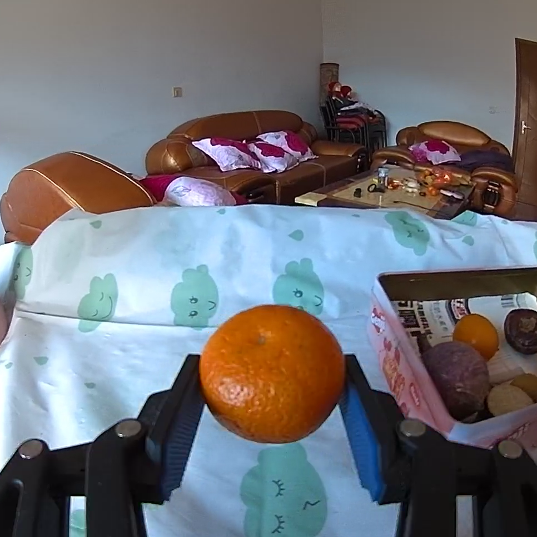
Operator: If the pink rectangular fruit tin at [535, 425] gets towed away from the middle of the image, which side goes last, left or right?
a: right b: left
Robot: b: left
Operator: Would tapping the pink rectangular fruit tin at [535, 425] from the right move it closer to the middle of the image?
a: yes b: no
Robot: a: yes
